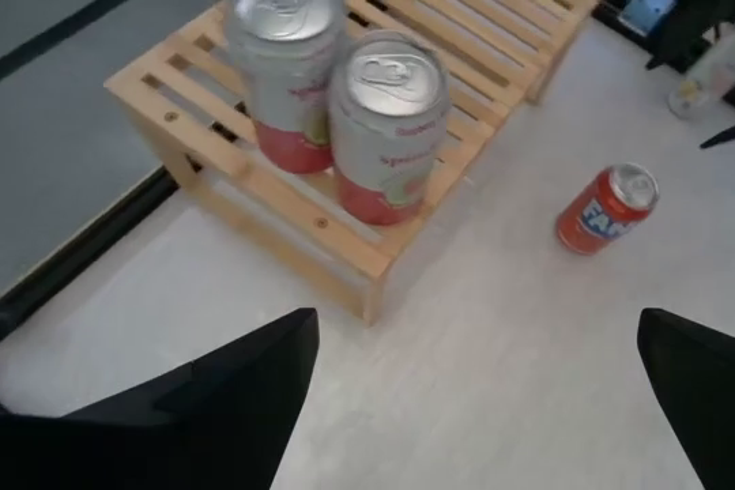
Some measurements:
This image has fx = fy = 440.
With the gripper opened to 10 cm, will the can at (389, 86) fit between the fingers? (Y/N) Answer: Y.
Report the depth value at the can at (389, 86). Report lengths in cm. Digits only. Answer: 21.3
